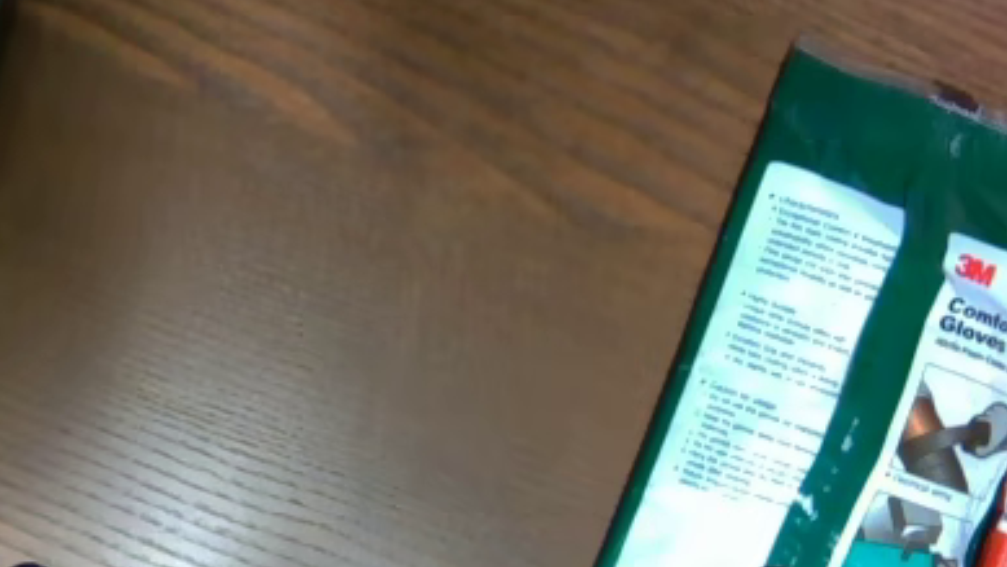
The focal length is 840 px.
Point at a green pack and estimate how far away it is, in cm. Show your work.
Position in the image: (894, 299)
Edges: (658, 403), (980, 525)
Size in the image = √((980 - 658)² + (525 - 403)²) = 344 px
True size ≈ 12.2 cm
Distance from the camera = focal length × true size / size in the image = 840 × 12.2 / 344 = 29.8 cm
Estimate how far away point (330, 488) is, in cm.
30.2
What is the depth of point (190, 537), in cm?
30.2
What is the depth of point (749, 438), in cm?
29.4
